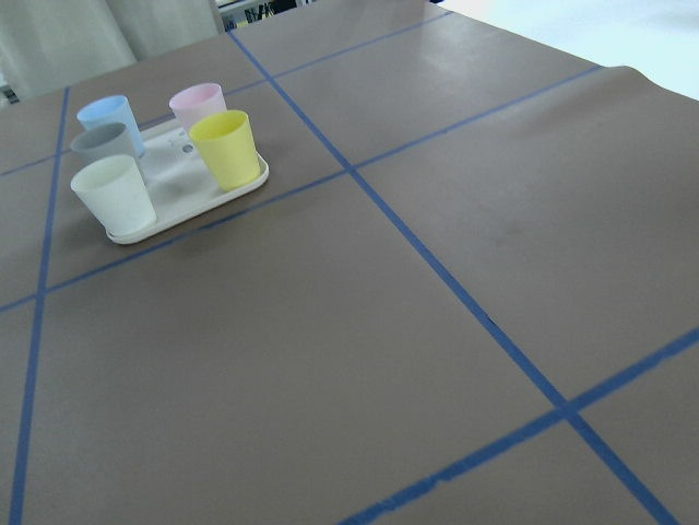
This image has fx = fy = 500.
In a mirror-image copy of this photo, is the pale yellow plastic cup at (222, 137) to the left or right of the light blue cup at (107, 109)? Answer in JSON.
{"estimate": "left"}
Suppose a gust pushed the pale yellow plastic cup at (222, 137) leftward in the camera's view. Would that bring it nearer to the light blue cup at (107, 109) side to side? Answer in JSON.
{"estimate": "yes"}
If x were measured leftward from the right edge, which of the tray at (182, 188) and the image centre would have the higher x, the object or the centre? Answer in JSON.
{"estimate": "the object"}
